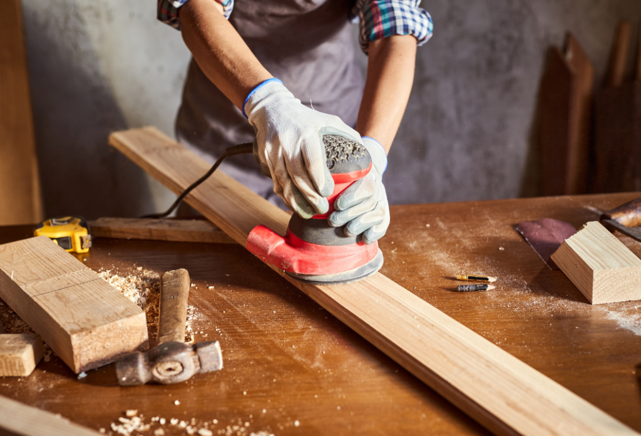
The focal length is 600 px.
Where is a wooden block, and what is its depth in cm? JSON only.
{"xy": [158, 229], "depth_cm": 97.1}
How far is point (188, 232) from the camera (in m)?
0.965
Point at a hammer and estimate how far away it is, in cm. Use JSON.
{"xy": [169, 342], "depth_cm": 65.4}
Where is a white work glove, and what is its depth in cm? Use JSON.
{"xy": [294, 145], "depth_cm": 75.4}
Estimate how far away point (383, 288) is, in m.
0.768
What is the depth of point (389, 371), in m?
0.670
